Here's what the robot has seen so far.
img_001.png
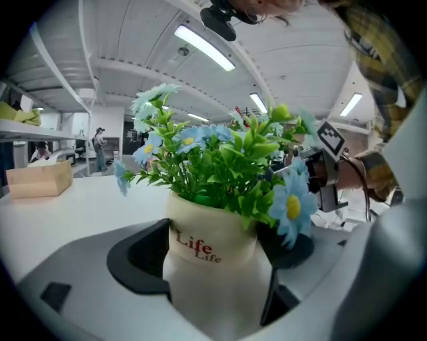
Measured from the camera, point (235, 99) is 3.17 meters away.
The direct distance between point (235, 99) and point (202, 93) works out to 1.20 meters.
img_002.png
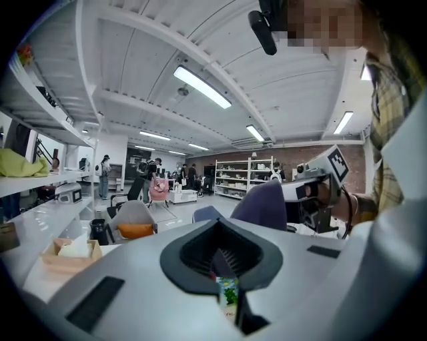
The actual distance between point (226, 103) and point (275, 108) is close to 1.43 meters.
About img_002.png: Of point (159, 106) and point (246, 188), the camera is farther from point (246, 188).
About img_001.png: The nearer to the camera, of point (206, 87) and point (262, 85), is point (262, 85).
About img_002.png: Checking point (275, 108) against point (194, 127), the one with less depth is point (275, 108).
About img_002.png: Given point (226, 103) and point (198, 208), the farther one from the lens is point (198, 208).
